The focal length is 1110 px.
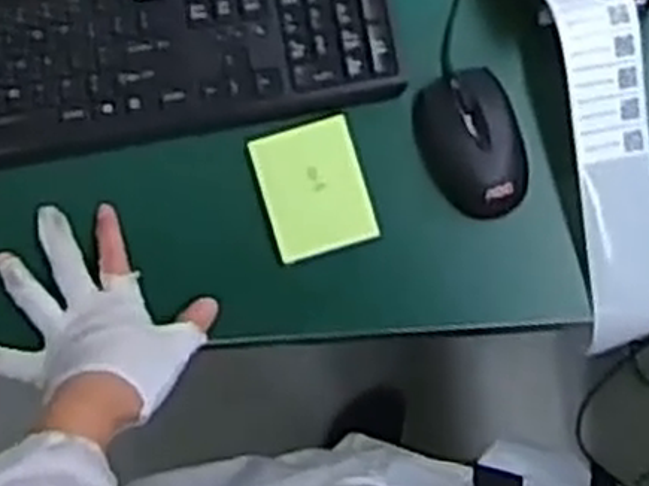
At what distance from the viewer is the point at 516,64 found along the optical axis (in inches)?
32.31

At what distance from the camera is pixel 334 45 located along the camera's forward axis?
799 mm

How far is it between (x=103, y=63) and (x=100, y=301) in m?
0.17

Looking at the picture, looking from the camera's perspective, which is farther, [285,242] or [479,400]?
[479,400]

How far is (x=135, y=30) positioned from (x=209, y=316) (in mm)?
212

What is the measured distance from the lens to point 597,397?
156.6cm

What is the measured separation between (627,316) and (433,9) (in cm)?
26.4

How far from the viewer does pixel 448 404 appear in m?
1.56

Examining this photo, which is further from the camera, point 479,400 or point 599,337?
point 479,400

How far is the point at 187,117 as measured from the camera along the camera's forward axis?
31.50 inches

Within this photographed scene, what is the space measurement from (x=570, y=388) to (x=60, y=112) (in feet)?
3.25

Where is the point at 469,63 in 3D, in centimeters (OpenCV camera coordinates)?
(10.6, -13.2, 81.5)

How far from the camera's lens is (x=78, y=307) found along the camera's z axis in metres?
0.78

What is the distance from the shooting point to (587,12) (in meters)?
0.77

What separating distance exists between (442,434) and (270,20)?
0.89 metres

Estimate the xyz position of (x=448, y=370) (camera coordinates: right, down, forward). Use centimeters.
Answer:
(17.3, 17.8, 155.0)

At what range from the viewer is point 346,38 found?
2.620 ft

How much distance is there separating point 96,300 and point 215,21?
215mm

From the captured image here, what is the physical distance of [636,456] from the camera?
154.4 centimetres

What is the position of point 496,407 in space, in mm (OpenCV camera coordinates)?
(242, 232, 1567)
